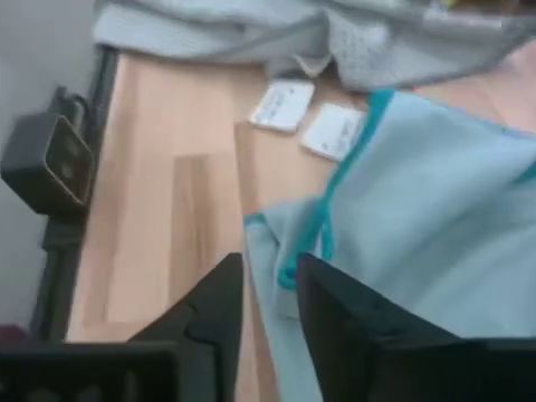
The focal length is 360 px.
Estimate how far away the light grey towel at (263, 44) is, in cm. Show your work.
True size ≈ 33.1 cm
Opposite edges: (109, 44), (520, 44)
Apparent size = 520 - 109 = 411 px
Distance = focal length × true size / apparent size = 360 × 33.1 / 411 = 29.0 cm
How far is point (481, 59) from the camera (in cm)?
26.8
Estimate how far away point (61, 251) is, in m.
0.21
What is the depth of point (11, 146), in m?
0.20
